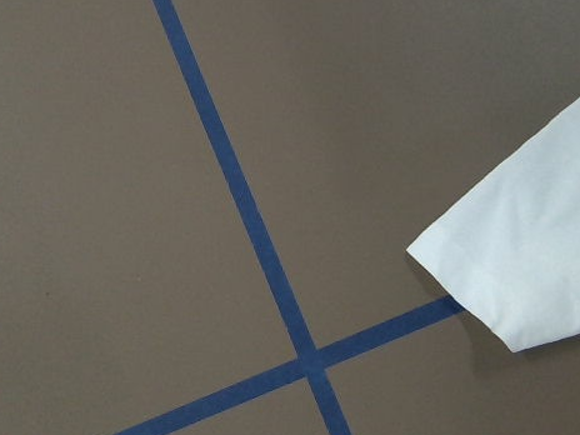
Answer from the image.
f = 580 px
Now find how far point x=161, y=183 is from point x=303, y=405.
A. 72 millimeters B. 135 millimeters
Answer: B
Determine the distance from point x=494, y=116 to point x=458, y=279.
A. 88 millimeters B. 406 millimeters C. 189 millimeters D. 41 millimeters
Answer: A
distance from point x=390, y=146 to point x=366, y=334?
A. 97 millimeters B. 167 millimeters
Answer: A
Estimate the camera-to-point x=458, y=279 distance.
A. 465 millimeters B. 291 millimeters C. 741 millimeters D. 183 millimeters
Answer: B
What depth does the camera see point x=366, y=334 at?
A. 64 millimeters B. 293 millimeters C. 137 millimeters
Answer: B
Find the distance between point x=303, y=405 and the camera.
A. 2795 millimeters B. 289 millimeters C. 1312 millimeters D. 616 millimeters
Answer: B
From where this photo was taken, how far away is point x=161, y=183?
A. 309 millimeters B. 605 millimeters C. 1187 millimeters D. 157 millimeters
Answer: A
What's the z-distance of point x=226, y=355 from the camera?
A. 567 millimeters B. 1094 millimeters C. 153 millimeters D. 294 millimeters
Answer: D
